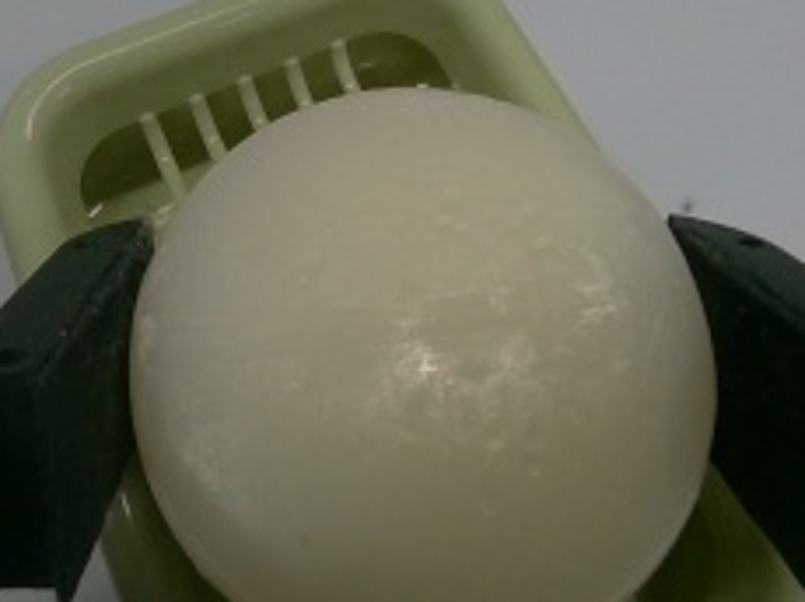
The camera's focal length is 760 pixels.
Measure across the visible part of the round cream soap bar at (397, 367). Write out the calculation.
Real size ≈ 6.0 cm
Edges: (134, 367), (712, 367)
Size in pixels = 712 − 134 = 578 px
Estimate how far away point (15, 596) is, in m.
0.105
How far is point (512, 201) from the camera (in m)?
0.079
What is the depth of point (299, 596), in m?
0.069
